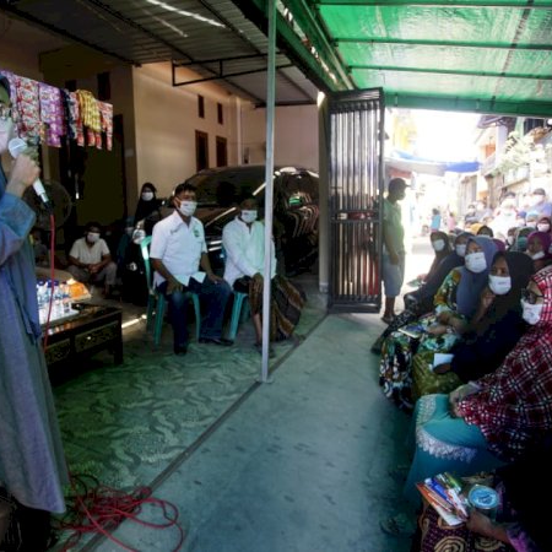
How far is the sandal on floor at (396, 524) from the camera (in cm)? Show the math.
Edge pixels: (379, 524), (416, 525)
Physical size ≈ 16.8 cm
Size in the image = √((416 − 379)² + (525 − 524)²) = 37 px
Focal length ≈ 510 px
Depth = focal length × physical size ÷ size in the image = 510 × 16.8 ÷ 37 = 231.6 cm
